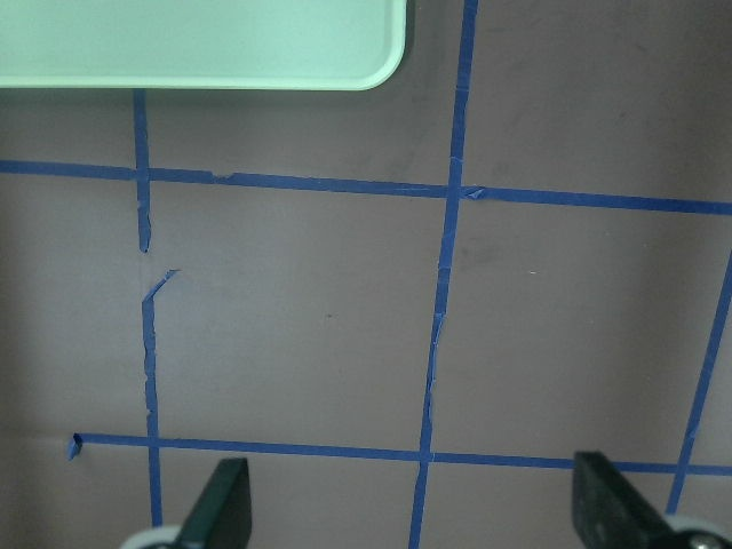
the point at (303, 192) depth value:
0.415 m
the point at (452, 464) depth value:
0.479 m
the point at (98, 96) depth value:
0.396 m
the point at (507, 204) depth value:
0.418 m
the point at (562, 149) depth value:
0.407 m
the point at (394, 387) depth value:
0.458 m
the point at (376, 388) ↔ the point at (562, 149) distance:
0.245 m
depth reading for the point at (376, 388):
0.458 m
